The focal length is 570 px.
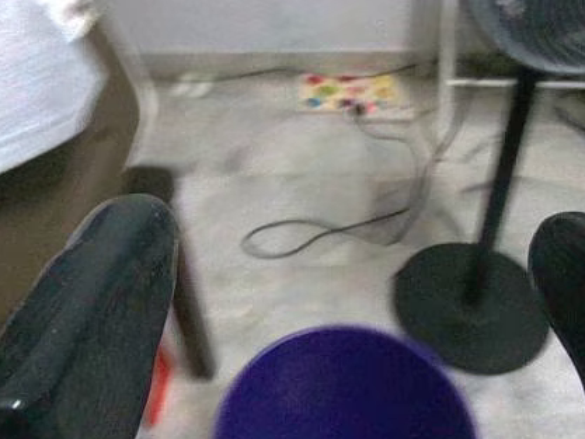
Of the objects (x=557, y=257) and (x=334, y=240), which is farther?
(x=334, y=240)

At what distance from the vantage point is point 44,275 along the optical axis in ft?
0.241

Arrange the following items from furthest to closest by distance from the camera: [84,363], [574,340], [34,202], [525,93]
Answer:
1. [525,93]
2. [34,202]
3. [574,340]
4. [84,363]

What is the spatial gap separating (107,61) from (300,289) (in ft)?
2.089

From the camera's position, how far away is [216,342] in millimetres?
996

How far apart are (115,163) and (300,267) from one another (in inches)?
25.34

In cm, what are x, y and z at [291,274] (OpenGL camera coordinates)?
(-0.2, -10.6, -110.1)

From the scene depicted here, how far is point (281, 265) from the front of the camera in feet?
3.668

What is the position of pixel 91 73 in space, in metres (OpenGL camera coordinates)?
(-0.155, 0.113, -0.441)

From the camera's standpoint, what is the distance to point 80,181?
449mm

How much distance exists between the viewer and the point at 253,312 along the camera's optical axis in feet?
3.406

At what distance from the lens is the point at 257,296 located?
1.065 metres

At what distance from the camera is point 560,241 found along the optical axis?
9.1 centimetres

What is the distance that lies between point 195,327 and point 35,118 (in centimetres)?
55.1

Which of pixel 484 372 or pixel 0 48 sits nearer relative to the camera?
pixel 0 48

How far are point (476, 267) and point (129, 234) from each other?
2.921ft

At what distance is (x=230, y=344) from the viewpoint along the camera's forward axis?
39.04 inches

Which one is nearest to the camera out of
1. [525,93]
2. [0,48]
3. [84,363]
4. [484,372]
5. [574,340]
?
[84,363]

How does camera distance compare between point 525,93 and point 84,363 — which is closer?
point 84,363

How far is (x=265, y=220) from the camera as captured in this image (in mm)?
1214

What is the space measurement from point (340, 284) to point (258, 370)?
431mm

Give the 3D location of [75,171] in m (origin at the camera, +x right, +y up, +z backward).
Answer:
(-0.168, 0.037, -0.446)

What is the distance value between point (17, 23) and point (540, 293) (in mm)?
374
